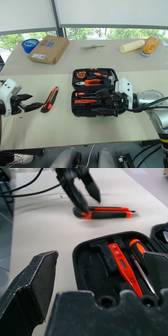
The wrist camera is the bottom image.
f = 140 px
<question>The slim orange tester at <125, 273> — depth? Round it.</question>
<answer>0.20 meters.</answer>
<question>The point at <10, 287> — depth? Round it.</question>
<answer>0.06 meters.</answer>
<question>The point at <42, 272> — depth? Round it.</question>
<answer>0.07 meters.</answer>
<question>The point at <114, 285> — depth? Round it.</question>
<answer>0.20 meters.</answer>
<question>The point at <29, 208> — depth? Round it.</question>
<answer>0.35 meters.</answer>
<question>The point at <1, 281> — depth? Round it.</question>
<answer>0.35 meters.</answer>
